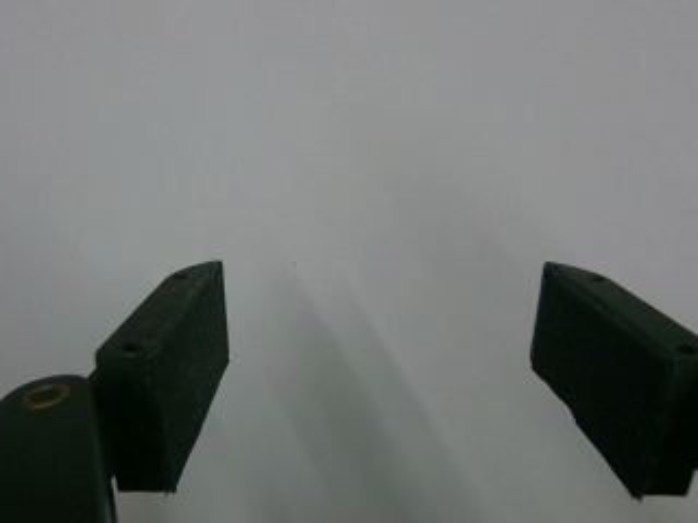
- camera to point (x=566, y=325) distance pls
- 9.1 centimeters
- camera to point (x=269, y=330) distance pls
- 14.2 centimeters
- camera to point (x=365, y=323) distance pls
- 15.0 centimeters
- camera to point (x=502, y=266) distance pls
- 17.2 centimeters
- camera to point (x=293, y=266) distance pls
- 15.2 centimeters
